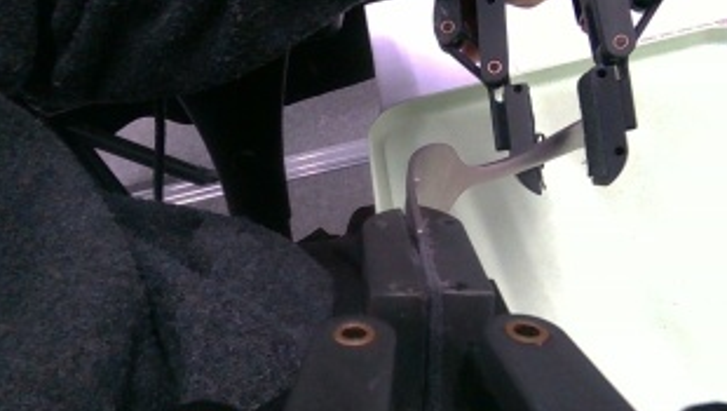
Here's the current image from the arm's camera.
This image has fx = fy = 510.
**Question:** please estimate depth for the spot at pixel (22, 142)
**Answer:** 230 mm

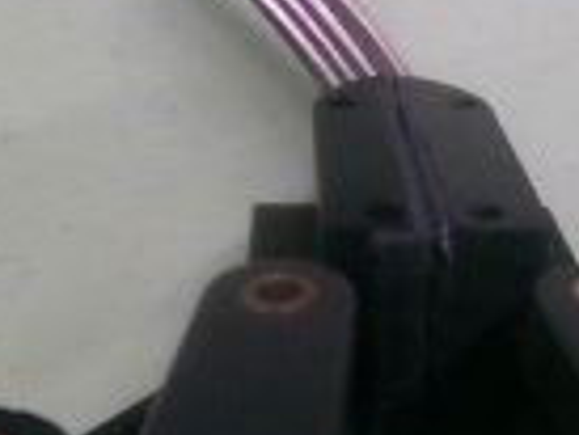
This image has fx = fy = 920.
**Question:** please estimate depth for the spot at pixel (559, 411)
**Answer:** 73 mm

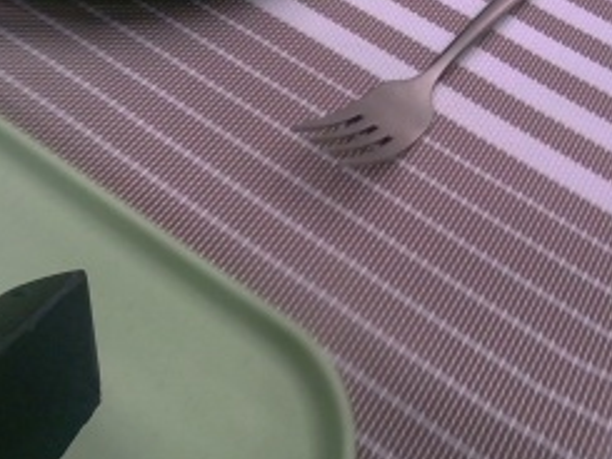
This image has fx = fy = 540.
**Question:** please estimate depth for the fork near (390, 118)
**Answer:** 171 mm

